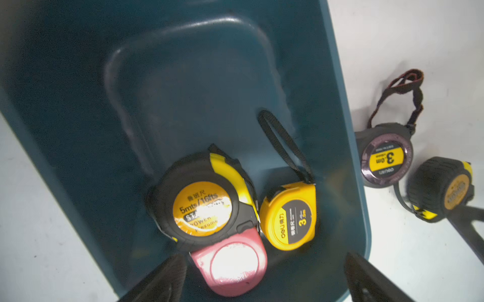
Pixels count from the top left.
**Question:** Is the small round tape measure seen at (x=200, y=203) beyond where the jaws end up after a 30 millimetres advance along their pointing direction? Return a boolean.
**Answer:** true

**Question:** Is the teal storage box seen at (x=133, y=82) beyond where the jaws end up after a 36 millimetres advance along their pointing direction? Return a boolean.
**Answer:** true

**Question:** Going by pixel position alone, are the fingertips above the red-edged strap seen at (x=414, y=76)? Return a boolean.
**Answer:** false

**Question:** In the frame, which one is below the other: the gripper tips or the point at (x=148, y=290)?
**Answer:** the point at (x=148, y=290)

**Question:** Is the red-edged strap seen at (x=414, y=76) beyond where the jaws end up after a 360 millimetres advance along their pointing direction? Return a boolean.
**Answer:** false

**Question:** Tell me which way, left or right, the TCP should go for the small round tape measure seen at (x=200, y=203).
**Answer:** left

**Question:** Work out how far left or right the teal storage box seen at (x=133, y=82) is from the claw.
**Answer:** left: 9.7 centimetres

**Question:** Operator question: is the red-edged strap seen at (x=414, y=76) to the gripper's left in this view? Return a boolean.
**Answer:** false

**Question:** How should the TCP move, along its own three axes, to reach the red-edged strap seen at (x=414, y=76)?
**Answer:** right: 18.3 centimetres, up: 7.9 centimetres, forward: 14.7 centimetres

